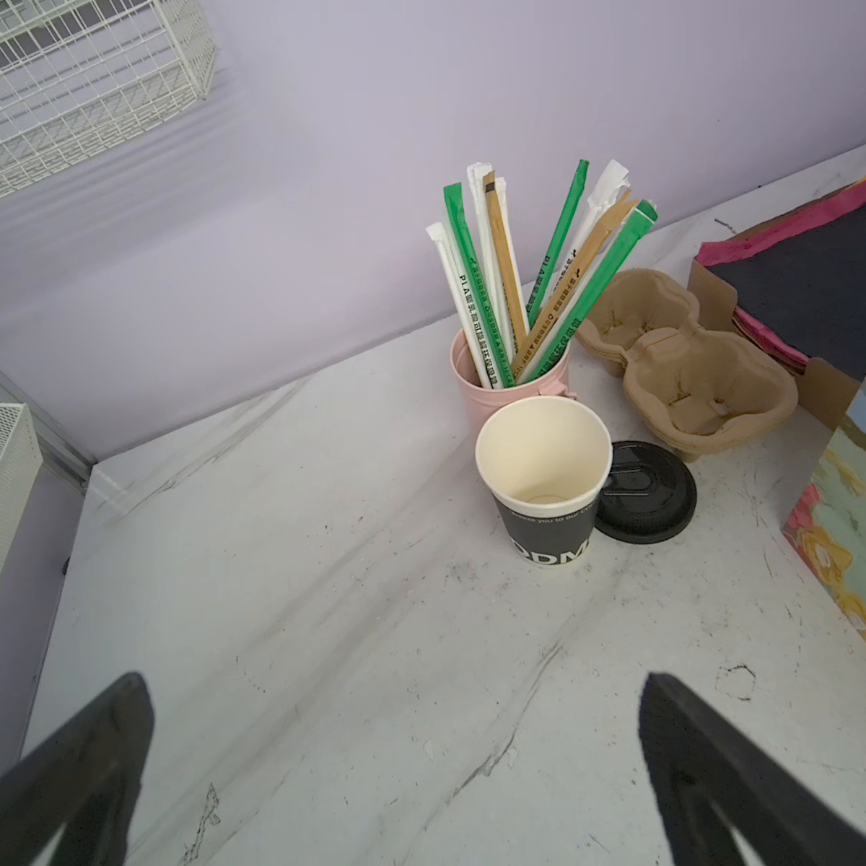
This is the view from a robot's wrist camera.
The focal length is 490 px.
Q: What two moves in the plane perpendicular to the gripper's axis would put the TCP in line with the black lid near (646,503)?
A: Right 19.7 centimetres and down 13.3 centimetres
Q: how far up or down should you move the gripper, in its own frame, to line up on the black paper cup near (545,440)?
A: Down 8.4 centimetres
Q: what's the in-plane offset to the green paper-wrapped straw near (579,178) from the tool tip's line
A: Right 13.2 centimetres and up 8.0 centimetres
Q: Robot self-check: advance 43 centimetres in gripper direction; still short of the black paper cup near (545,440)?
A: No
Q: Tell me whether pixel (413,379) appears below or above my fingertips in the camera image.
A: Above
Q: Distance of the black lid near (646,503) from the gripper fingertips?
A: About 34.6 centimetres
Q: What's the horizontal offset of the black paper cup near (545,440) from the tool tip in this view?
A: Right 11.2 centimetres
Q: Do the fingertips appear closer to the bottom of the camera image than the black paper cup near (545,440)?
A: Yes
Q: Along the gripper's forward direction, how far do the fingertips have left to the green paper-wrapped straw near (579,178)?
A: About 32.0 centimetres
